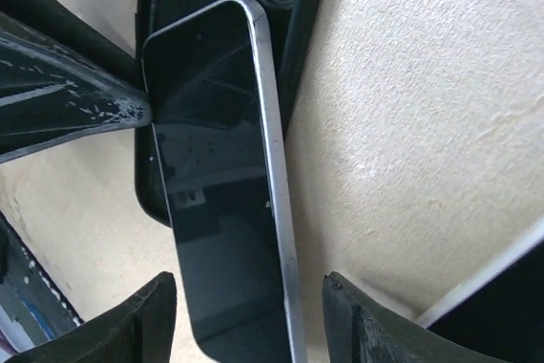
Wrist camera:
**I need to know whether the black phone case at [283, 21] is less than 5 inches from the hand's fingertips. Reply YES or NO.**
YES

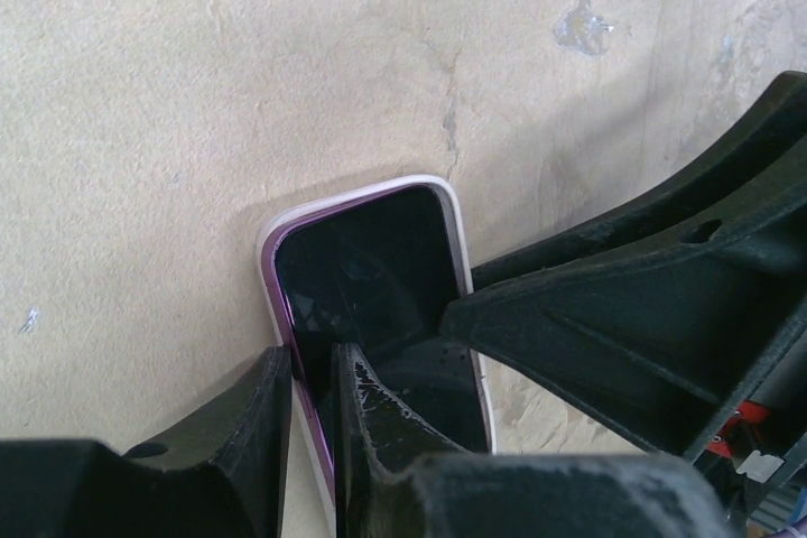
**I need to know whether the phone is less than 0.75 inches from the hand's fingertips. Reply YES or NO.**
NO

